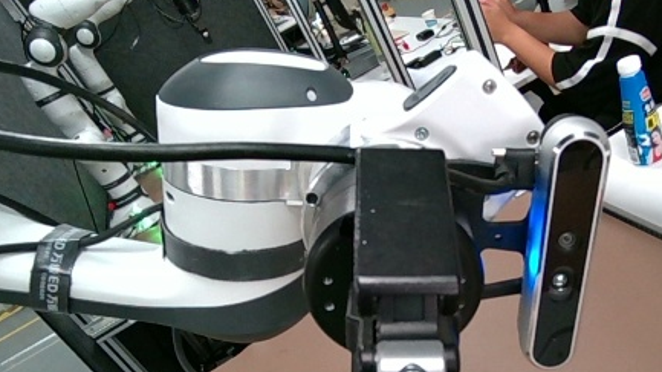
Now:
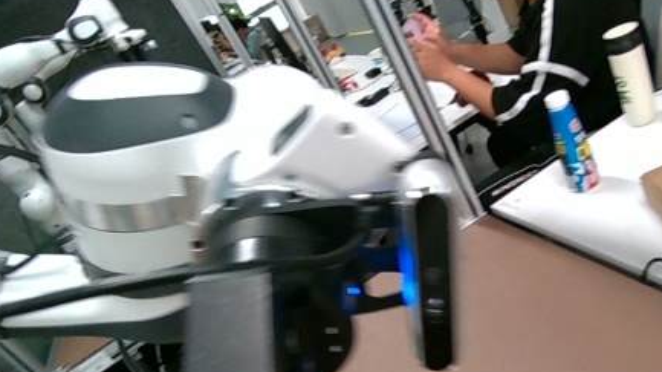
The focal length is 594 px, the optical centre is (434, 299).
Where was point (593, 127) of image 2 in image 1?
[661, 99]
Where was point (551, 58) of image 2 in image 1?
[619, 24]
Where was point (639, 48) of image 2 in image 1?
out of view
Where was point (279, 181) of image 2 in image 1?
moved
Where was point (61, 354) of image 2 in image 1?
hidden
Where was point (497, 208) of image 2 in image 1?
hidden
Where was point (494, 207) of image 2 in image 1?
hidden
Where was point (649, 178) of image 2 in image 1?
out of view
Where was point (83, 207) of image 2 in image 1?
moved
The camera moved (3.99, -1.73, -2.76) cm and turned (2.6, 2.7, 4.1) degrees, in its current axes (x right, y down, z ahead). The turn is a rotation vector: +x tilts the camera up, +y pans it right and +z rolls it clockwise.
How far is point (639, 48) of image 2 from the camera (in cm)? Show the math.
In image 1: out of view, so can't triangulate
Depth by eye ≈ 127.4 cm
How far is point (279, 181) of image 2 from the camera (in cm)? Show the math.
In image 1: it moved, so can't triangulate
Depth by eye ≈ 27.4 cm
